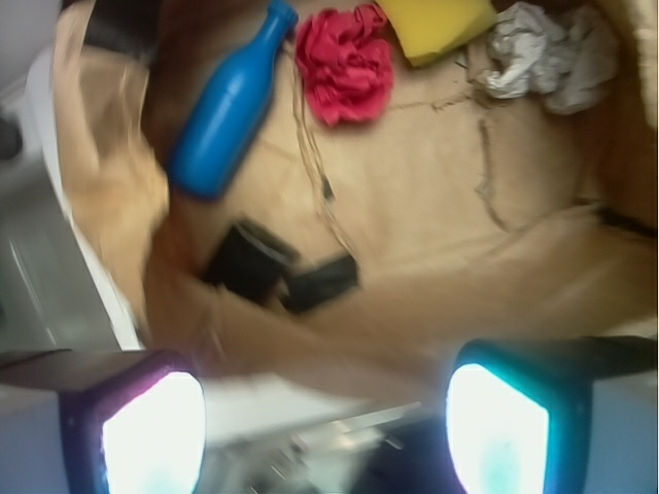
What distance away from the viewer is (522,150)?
19.8cm

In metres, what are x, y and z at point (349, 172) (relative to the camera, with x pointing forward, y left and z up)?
(0.209, -0.022, 0.049)

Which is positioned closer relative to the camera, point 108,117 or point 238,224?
point 108,117

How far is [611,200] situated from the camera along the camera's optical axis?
0.176 m

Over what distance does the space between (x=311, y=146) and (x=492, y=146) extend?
0.359ft

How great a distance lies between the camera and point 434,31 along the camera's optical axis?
0.547ft

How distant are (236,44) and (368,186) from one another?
113mm

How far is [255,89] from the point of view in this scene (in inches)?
7.16

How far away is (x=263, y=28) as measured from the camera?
0.587ft

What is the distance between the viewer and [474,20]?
0.162 meters

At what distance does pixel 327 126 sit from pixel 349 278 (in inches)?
3.73

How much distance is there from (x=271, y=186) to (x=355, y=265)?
2.85 inches

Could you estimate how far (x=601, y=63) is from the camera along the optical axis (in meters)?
0.148

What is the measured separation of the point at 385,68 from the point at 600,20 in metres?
0.107

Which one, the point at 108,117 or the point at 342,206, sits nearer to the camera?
the point at 108,117

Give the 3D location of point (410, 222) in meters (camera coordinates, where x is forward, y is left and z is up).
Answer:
(0.213, -0.061, 0.018)

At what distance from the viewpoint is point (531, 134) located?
19.5 cm

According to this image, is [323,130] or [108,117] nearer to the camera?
[108,117]

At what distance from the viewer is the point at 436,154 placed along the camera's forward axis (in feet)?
0.670

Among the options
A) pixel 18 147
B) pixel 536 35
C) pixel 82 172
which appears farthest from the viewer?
pixel 18 147

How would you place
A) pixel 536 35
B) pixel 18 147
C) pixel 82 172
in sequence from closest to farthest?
pixel 82 172, pixel 536 35, pixel 18 147

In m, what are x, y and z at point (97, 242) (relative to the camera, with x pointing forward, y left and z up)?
(0.112, 0.073, 0.003)

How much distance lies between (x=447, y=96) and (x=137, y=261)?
0.613 ft
